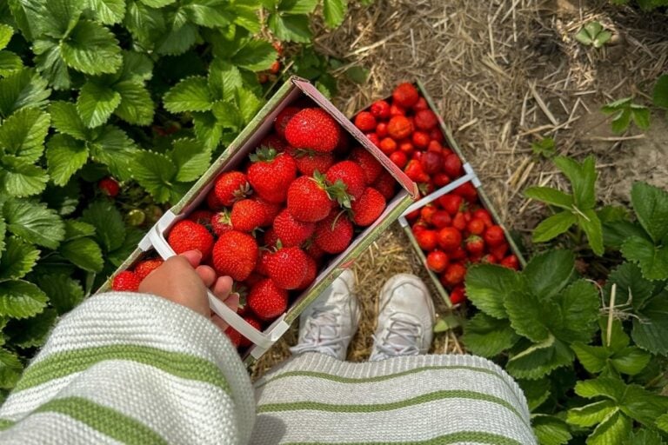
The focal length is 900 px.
### How much extra depth does point x=497, y=200 have over the cardboard berry basket near x=236, y=161 (millimeters)?
251 mm.

### If I'm looking through this camera, how far away is the strawberry near x=312, y=130 (millimeters)?
890 mm.

### Tell me which of point x=274, y=189 and point x=581, y=49 is more distant from the lens.
Point x=581, y=49.

### Estimate how far the cardboard berry basket near x=236, y=161 lies from the strawberry near x=312, y=130 in the physical scene. Report lengths in millimeters.
101 mm.

### Give the depth of point x=557, y=24 relative to the camera. Report lengths in millimeters.
1167 mm.

